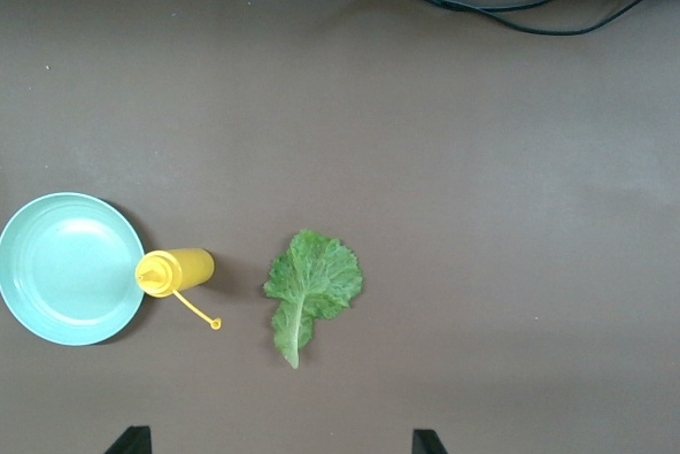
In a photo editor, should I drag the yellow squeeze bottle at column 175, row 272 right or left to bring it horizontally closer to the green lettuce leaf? right
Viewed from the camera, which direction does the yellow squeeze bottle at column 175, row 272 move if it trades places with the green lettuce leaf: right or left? right
